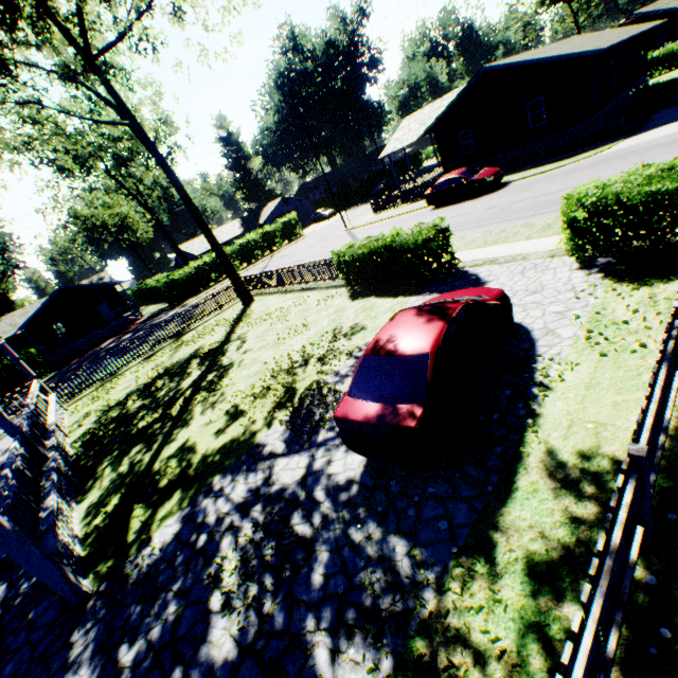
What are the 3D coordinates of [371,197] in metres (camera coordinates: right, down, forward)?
(5.00, -21.90, 52.50)

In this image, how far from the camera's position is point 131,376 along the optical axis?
17.9m

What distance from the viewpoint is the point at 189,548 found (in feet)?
19.2

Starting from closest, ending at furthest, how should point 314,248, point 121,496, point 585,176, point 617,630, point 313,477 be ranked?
point 617,630 → point 313,477 → point 121,496 → point 585,176 → point 314,248

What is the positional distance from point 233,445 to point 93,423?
953cm

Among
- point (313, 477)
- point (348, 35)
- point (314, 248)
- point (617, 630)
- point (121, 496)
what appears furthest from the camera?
point (348, 35)

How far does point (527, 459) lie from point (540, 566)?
1408 millimetres

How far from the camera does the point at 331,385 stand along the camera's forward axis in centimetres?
852

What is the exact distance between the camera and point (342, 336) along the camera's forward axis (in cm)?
1098

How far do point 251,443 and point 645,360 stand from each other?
7.55m

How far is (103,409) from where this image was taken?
48.8 ft

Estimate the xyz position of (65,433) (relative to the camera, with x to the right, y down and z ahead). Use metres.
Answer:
(-10.80, 3.74, 13.37)

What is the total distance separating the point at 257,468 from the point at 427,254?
8.38 meters

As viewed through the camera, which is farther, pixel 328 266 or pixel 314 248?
pixel 314 248

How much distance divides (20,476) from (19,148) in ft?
153

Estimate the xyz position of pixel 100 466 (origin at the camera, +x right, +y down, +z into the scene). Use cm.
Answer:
(-712, 380, 1010)

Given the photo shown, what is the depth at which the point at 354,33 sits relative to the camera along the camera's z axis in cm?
6431

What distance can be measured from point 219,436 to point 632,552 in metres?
8.03

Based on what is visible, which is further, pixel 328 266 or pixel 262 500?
pixel 328 266

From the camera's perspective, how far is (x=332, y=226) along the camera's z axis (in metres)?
41.0

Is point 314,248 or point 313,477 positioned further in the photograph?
point 314,248

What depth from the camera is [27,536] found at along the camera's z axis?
17.7ft

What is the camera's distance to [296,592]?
441 cm
